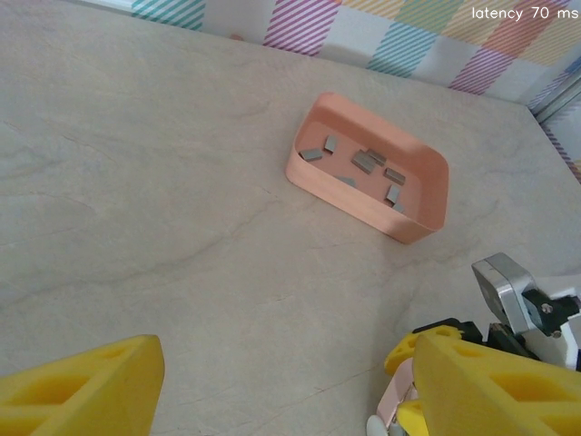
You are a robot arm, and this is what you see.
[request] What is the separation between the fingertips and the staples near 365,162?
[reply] roughly 37.4 centimetres
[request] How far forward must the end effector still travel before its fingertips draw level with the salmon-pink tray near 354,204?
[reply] roughly 27.2 centimetres
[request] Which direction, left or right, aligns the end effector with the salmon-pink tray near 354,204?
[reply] right
